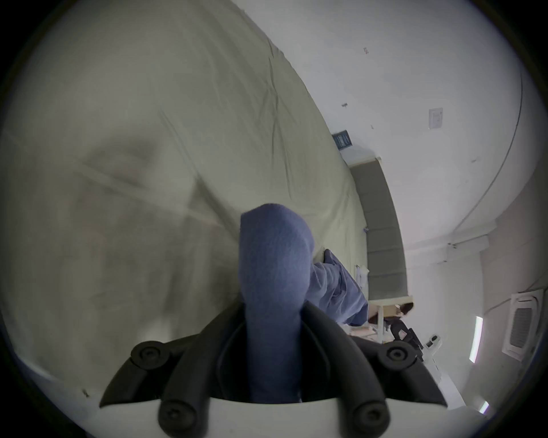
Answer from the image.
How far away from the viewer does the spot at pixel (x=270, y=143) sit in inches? 8.7
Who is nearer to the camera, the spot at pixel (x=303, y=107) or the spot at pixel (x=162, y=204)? spot at pixel (x=162, y=204)
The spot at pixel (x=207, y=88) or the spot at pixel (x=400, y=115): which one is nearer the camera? spot at pixel (x=207, y=88)
